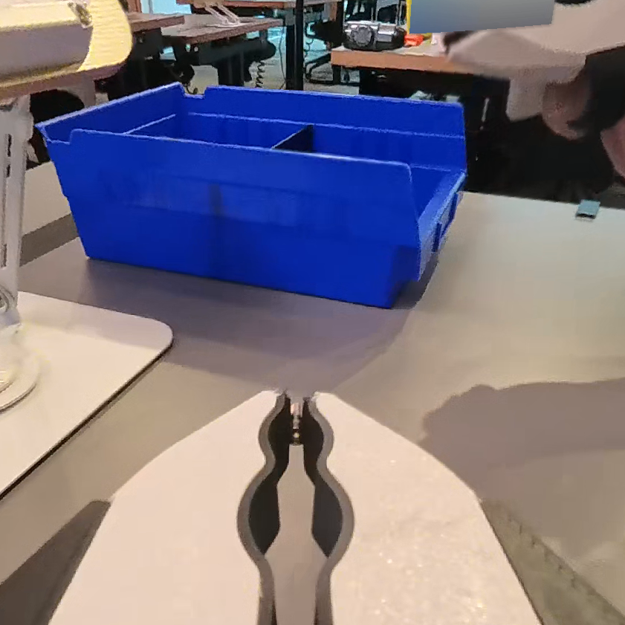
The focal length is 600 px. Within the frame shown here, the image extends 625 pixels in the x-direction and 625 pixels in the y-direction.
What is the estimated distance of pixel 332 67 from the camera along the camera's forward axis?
5397mm

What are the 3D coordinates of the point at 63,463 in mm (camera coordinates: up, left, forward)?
(-78, 127, 291)

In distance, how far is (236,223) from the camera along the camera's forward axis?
459mm

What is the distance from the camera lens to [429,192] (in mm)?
584

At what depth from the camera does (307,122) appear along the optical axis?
62.0 centimetres

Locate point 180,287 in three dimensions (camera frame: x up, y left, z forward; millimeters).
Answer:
(14, 103, 479)

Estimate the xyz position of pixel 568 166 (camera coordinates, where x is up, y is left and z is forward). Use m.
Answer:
(0.426, -0.801, 2.064)

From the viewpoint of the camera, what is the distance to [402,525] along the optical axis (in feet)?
0.28

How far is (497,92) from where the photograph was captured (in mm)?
1783

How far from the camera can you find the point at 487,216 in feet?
2.11

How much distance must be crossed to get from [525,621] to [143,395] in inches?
12.08

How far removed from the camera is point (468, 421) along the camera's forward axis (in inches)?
13.03

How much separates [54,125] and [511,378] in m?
0.38

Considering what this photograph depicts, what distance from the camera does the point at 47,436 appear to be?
12.03 inches
